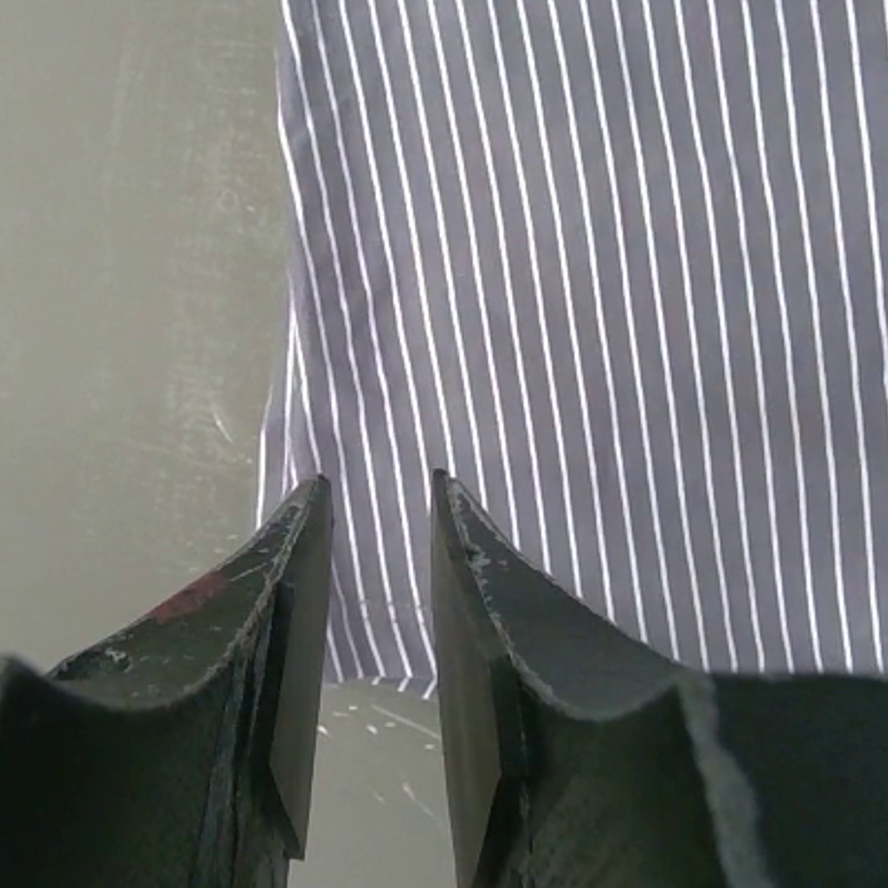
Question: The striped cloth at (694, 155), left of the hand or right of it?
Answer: Right, I think.

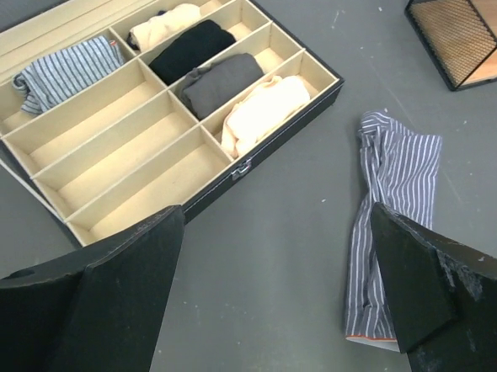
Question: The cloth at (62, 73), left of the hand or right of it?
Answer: Left, I think.

